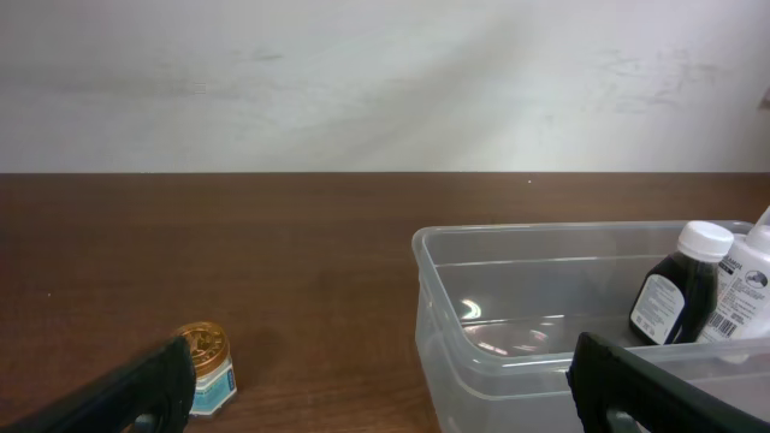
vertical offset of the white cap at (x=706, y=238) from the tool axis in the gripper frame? Down: 0.068 meters
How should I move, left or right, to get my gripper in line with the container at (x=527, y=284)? Right
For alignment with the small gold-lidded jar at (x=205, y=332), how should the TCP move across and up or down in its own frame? Left: 0.116 meters; down: 0.105 meters
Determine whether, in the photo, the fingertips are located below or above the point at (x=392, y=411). Above
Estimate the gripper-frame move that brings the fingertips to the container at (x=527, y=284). Right: 0.121 meters; down: 0.126 meters; forward: 0.203 meters
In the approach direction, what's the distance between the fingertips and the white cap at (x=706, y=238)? Approximately 0.180 meters
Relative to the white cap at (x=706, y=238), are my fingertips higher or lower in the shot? Lower
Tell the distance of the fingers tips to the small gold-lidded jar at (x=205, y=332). Approximately 0.198 meters
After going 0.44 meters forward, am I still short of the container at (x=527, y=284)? Nope
